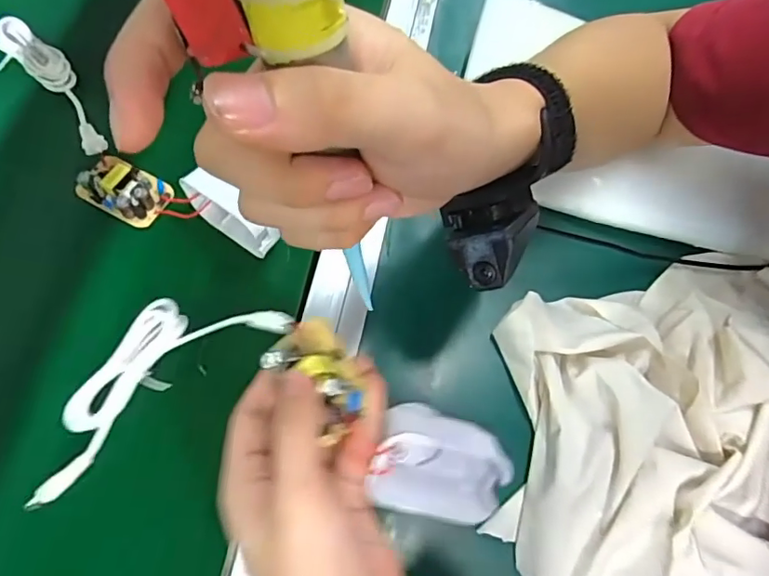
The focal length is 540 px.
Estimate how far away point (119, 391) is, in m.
0.304
